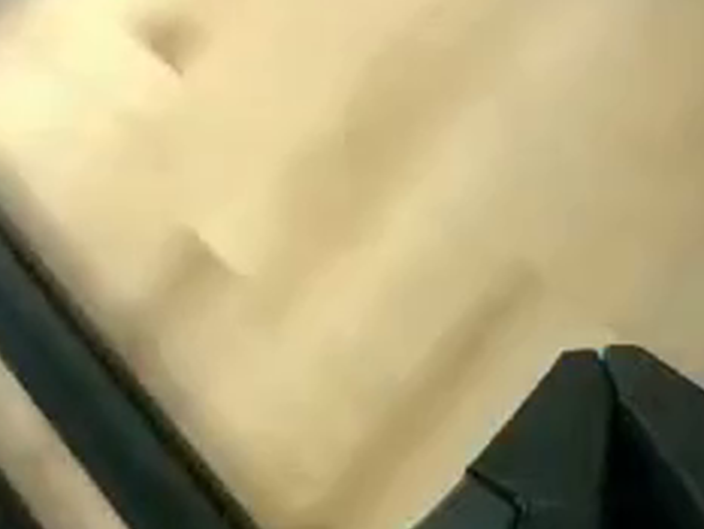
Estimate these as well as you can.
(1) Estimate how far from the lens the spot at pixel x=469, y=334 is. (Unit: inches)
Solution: roughly 10.5 in
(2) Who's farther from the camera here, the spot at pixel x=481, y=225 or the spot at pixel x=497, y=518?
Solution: the spot at pixel x=481, y=225
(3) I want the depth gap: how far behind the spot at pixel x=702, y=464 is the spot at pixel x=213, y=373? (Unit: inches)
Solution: roughly 9.1 in
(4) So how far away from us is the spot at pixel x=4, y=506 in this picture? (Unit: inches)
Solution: roughly 12.8 in
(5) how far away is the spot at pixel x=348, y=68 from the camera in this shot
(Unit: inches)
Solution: roughly 11.6 in
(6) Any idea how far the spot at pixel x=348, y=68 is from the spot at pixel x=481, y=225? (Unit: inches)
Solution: roughly 2.6 in
